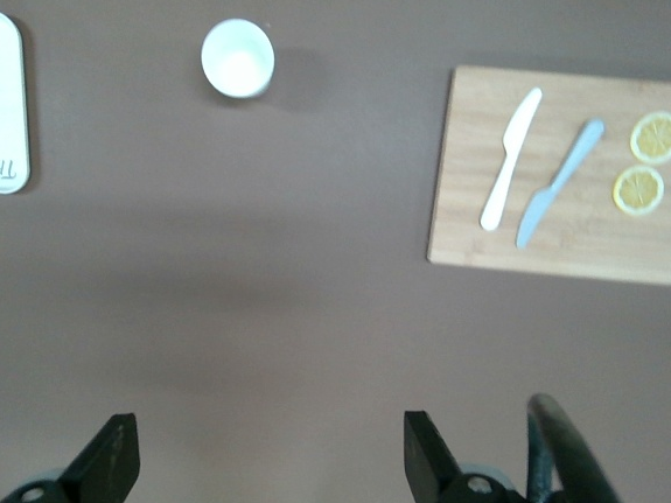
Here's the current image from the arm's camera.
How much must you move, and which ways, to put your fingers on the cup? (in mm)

57 millimeters to the left, then 247 millimeters up, then 366 millimeters forward

